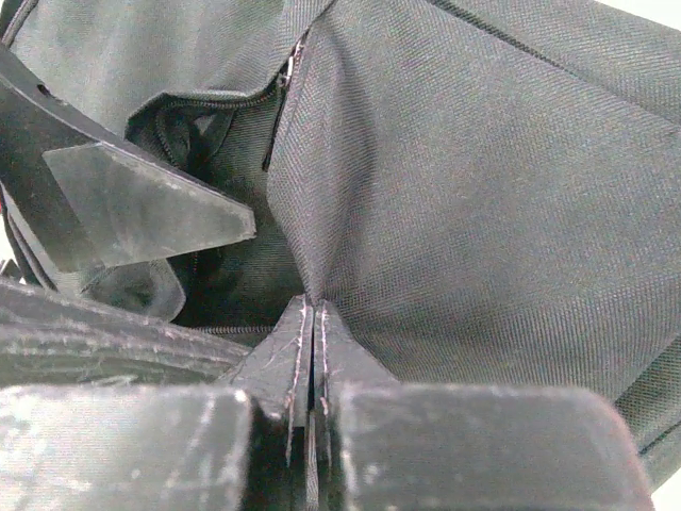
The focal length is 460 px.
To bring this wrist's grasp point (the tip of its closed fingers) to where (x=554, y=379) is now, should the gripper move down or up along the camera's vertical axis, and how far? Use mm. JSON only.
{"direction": "down", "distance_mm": 21}

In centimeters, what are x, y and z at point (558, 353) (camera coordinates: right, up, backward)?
(6.6, -3.0, -14.3)

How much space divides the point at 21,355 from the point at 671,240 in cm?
16.5

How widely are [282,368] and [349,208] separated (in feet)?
0.265

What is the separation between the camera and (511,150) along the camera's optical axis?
0.487ft

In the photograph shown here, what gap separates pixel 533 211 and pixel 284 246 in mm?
91

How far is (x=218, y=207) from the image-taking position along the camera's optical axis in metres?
0.166

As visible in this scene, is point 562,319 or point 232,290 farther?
point 232,290

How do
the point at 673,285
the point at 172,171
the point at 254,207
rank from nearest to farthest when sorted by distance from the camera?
the point at 673,285 → the point at 172,171 → the point at 254,207

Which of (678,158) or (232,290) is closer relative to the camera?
(678,158)

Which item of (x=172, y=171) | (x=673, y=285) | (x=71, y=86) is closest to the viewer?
(x=673, y=285)

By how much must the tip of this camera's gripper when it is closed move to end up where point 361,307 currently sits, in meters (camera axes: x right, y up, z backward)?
(0.016, 0.000, -0.009)

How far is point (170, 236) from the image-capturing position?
17.0cm

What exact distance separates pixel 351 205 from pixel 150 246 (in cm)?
7.8

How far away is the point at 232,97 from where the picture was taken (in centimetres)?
16.7

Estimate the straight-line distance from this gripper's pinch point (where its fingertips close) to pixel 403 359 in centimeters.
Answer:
3.7

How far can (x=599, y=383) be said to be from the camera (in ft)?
0.468

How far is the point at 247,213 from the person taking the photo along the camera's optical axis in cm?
16.9

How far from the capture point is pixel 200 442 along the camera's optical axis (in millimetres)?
32

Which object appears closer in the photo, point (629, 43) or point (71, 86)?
point (629, 43)

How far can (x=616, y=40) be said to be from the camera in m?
0.142

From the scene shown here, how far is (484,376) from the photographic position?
152 millimetres

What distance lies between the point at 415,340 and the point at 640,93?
0.333ft

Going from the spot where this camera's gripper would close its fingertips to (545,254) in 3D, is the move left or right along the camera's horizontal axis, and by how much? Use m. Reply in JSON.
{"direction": "right", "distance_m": 0.072}

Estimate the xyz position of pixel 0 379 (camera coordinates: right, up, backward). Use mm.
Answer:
(-66, -24, -86)

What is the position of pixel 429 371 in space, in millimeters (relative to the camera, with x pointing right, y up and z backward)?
(30, -39, -156)

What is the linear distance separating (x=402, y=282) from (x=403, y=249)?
0.011 meters
